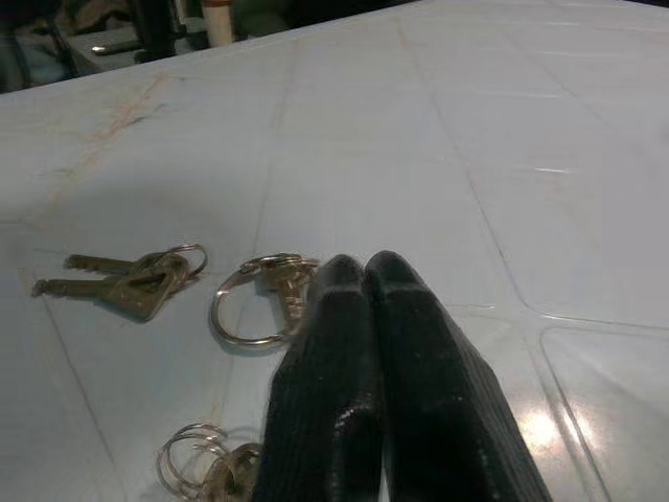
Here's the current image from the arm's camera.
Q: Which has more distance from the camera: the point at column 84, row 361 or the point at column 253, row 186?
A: point at column 253, row 186
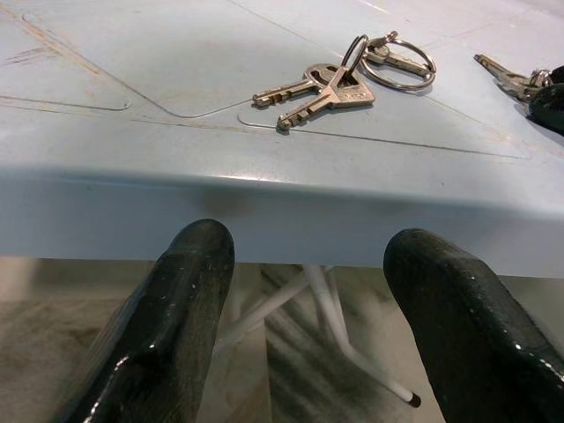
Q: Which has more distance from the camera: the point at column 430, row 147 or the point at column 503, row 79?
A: point at column 503, row 79
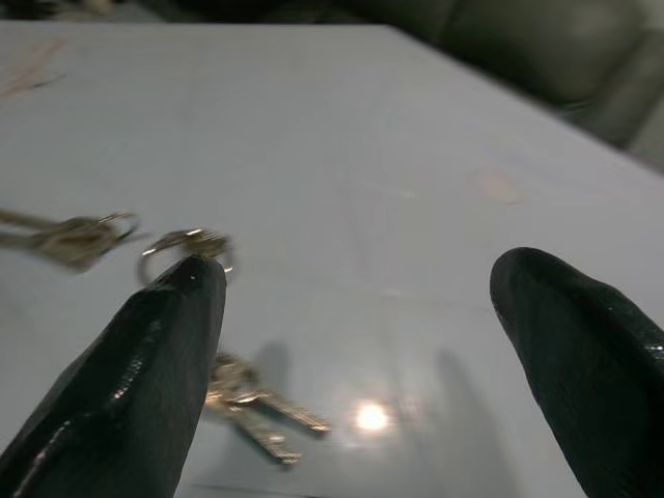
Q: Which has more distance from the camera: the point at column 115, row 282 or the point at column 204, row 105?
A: point at column 204, row 105
